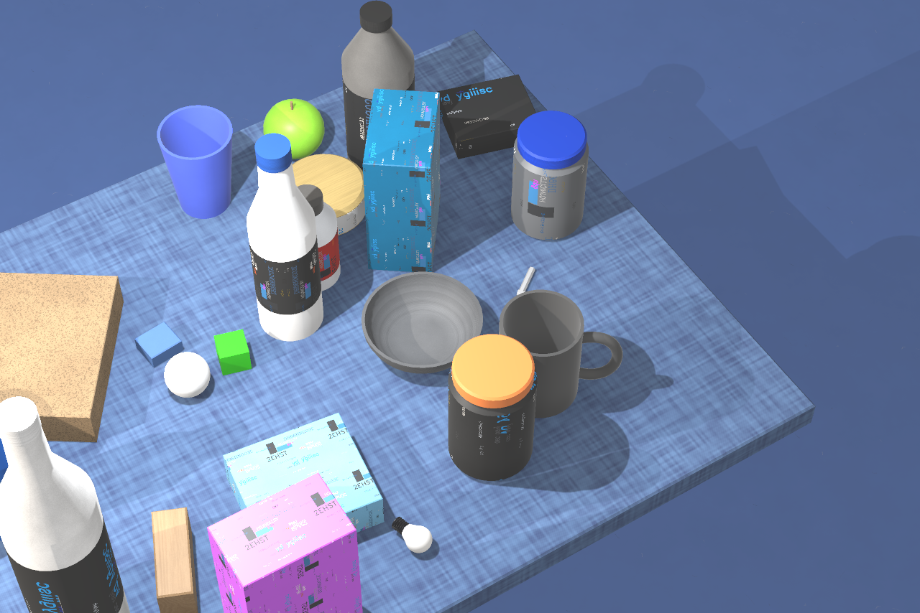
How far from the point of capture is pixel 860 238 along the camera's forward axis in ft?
8.375

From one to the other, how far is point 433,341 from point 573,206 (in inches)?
7.47

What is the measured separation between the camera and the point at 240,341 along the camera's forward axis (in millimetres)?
1630

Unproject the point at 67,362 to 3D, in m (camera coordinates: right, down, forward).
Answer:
(-0.348, 0.050, 1.598)

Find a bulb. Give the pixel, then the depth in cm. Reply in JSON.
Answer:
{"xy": [413, 535], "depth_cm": 151.2}

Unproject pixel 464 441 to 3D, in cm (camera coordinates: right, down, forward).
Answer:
(0.4, 11.5, 153.1)

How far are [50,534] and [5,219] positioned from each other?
1333mm

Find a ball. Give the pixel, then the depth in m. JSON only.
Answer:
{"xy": [187, 375], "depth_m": 1.594}

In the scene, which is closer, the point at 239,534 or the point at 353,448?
the point at 239,534

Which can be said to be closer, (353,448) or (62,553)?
(62,553)

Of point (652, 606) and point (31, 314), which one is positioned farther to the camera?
point (652, 606)

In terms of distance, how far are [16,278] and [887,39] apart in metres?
1.620

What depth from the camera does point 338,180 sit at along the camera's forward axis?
1.741m

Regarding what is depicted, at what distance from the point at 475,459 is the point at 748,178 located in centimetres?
119.7

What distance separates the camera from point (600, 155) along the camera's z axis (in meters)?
2.649

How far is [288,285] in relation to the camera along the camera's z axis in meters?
1.599

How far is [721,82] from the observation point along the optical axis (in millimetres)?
2744

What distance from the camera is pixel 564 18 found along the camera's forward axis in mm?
2829

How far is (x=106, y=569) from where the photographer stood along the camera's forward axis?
1.393 m
